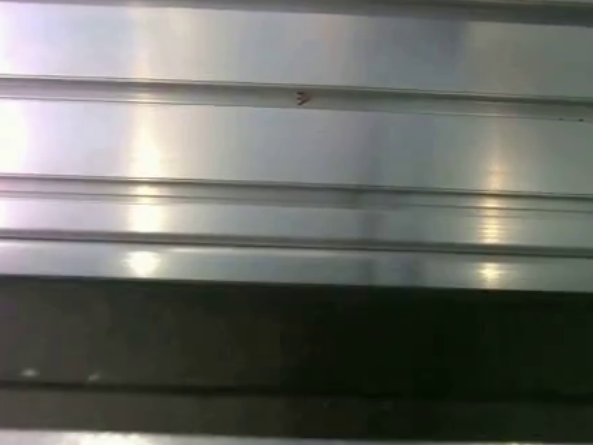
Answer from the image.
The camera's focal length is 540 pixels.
Input: Estimate how far from the lens the spot at pixel (245, 73) is. In centimetres, please.
Output: approximately 22.8 centimeters
Input: is the spot at pixel (437, 167) further away than 10 centimeters from cam
Reply YES or NO.
Output: YES
Input: Less than 56 centimeters from the camera: is that where the spot at pixel (73, 25) is? Reply YES or NO.
Output: YES
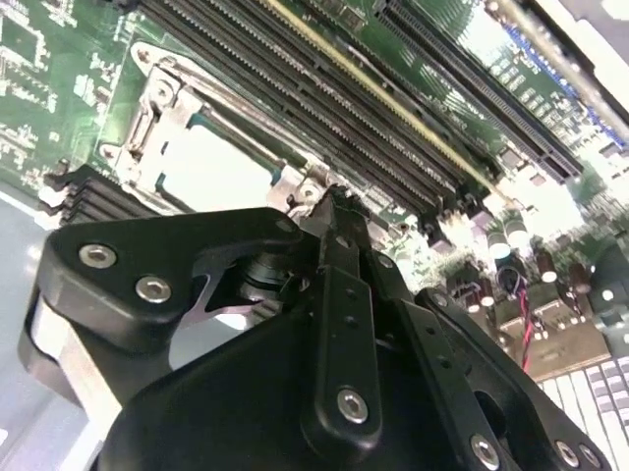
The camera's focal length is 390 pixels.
Input: Estimate how far from the lens the spot at pixel (30, 445) is. In centimetres, please.
Output: approximately 15.9 centimeters
Input: is the spot at pixel (102, 78) further away than 6.6 centimeters from cam
Reply YES or NO.
Output: YES
Input: Less than 7 centimeters from the camera: is that where the spot at pixel (181, 137) is? Reply YES or NO.
Output: NO
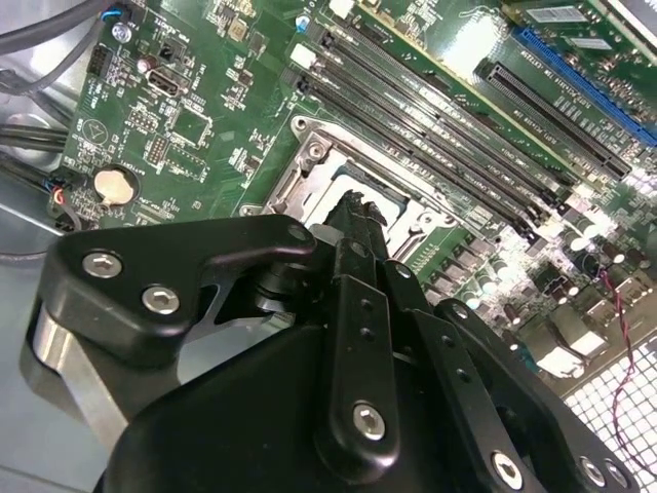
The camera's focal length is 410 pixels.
Input: Estimate how far from the lens the spot at pixel (79, 242) is. In centimetres, please.
Output: approximately 7.2 centimeters
Input: is the spot at pixel (614, 121) further away than 30 centimeters from cam
Reply YES or NO.
Output: NO
Input: Less than 14 centimeters from the camera: is that where the spot at pixel (271, 96) is? Reply YES or NO.
Output: NO
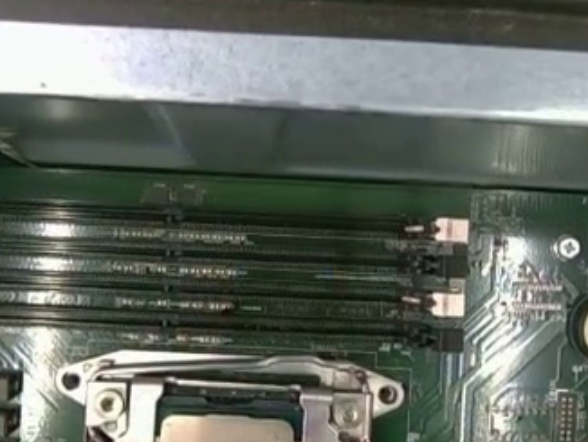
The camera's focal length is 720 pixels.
Input: Estimate how far from the lens the spot at pixel (570, 282) is. In centimetres, please.
Output: approximately 21.9 centimeters
Input: is the spot at pixel (251, 334) further away than 30 centimeters from cam
Reply YES or NO.
Output: NO
Input: Less than 10 centimeters from the camera: is that where the spot at pixel (107, 197) is? Reply YES or NO.
Output: NO
